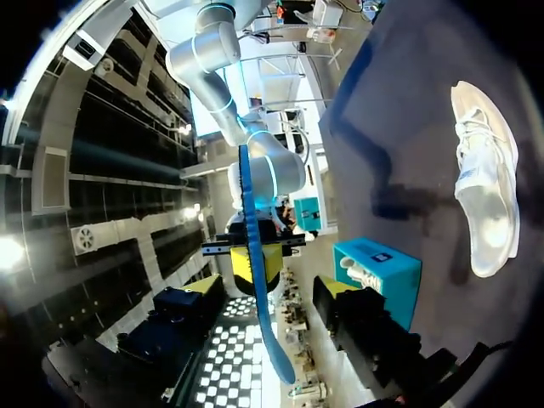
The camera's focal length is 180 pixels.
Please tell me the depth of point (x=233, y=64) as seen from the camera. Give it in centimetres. 32.8 centimetres
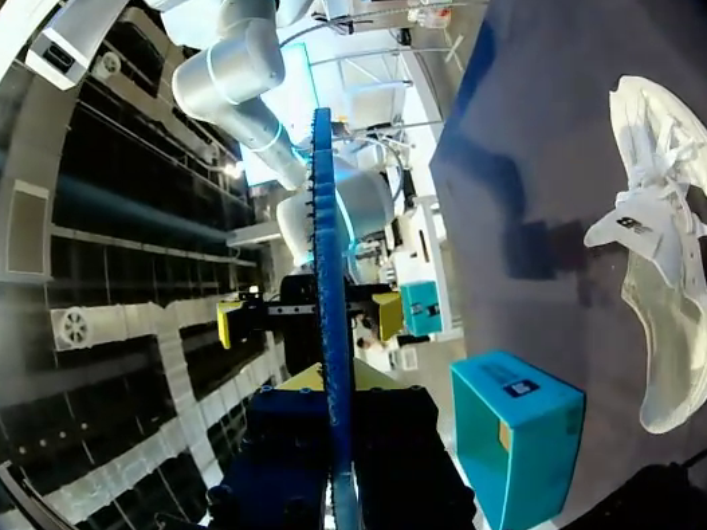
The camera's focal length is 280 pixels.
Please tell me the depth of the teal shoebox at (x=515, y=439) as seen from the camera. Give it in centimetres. 29.4 centimetres
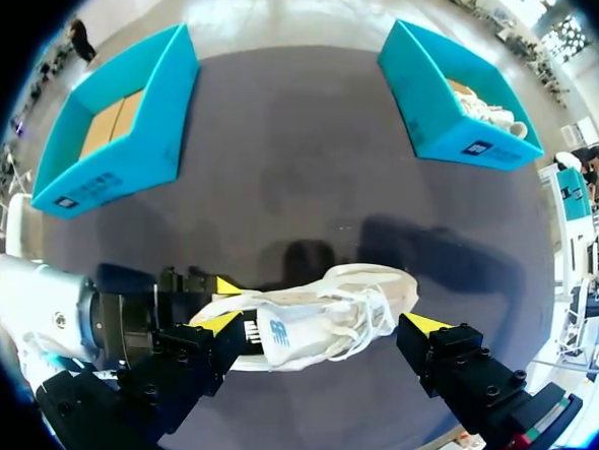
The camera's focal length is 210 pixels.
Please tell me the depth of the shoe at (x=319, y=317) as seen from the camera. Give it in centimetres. 19.3 centimetres
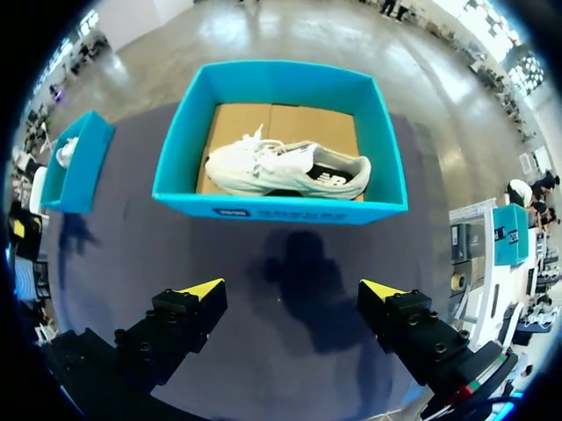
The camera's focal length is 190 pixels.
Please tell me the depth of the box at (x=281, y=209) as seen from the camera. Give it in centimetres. 24.9 centimetres
